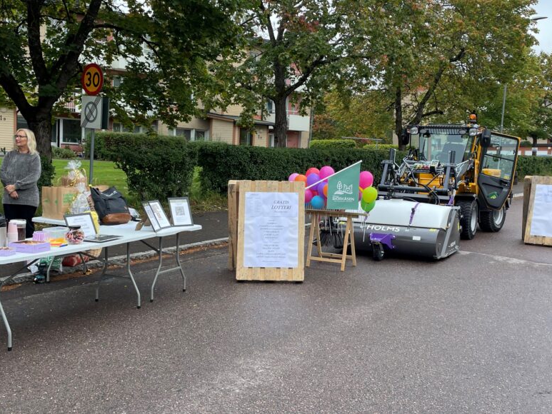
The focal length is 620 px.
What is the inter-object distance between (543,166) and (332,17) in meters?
20.6

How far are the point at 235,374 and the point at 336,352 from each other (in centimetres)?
97

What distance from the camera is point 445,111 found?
90.4 feet

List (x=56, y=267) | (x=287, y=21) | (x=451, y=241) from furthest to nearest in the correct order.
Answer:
(x=287, y=21) > (x=451, y=241) > (x=56, y=267)

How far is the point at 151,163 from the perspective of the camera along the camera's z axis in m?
12.7

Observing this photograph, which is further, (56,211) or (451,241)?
(451,241)

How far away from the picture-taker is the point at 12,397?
160 inches

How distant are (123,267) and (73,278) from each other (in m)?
0.86

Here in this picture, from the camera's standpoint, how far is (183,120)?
551 inches

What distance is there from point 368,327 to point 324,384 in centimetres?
158

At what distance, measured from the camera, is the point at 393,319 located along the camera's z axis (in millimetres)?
6237

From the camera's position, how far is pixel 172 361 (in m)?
4.82

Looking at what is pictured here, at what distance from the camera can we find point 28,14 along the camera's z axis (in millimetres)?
11198

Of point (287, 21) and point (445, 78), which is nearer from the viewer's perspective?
point (287, 21)

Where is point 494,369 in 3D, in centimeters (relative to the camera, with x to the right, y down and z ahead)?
(171, 127, 484)

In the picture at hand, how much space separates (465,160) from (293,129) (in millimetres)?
37328

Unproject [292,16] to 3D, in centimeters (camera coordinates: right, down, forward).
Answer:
(42, -495, 1608)

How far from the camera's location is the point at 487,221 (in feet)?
44.2

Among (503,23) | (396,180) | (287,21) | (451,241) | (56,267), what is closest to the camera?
(56,267)

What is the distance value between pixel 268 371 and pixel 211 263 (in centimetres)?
441

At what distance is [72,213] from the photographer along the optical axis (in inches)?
264

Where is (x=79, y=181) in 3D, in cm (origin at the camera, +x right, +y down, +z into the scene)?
(-234, -30, 739)

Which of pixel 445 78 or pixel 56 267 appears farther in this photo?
pixel 445 78
